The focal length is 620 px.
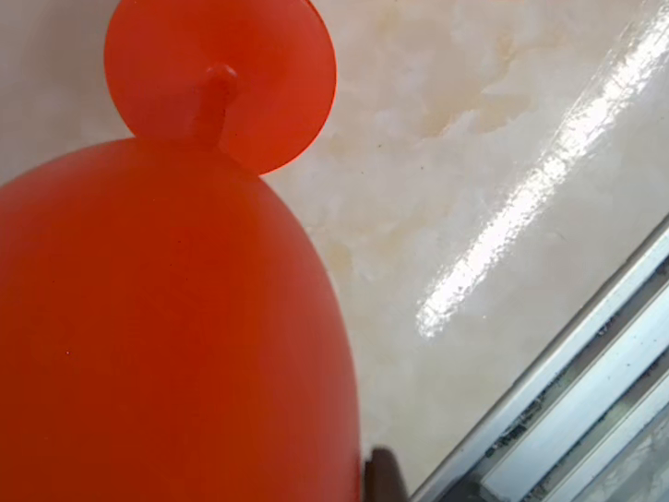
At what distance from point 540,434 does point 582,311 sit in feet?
0.207

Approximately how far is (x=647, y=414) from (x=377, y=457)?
0.871 ft

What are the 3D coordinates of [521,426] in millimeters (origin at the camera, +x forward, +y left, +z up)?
(330, -95, -80)

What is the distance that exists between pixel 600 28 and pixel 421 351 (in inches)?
6.44

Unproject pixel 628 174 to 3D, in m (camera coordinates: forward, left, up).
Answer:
(0.276, -0.134, 0.033)

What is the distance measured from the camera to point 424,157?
0.281 metres

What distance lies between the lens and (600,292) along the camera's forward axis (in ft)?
0.974

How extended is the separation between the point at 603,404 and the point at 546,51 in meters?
0.163

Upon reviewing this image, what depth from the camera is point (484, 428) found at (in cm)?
32.5

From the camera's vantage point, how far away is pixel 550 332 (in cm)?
30.5

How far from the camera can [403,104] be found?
273 millimetres

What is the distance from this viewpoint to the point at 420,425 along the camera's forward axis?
327 mm

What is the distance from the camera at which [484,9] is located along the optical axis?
0.256 metres

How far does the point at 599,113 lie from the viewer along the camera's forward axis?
0.267 meters

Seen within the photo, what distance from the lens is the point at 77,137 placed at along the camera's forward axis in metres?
0.291

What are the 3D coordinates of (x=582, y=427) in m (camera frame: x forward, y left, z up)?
(0.320, -0.122, -0.078)
